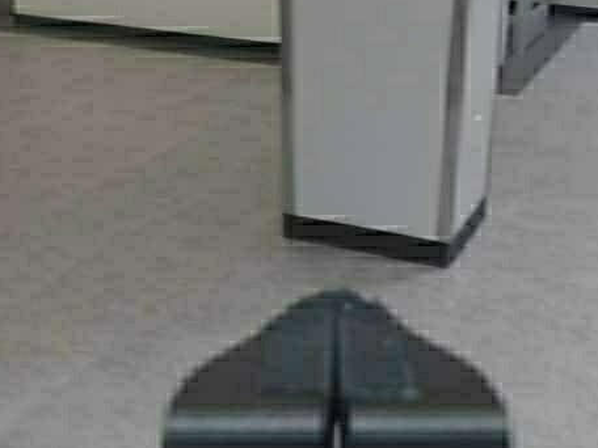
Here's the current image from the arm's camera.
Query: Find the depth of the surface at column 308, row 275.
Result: It's roughly 242.6cm from the lens.
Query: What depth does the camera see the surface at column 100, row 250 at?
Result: Approximately 258.2cm.
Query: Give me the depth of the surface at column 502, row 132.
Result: Estimated at 369.7cm.
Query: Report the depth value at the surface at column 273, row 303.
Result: Somewhere near 227.0cm.
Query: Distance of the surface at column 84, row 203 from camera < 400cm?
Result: yes
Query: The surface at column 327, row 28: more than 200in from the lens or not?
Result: no
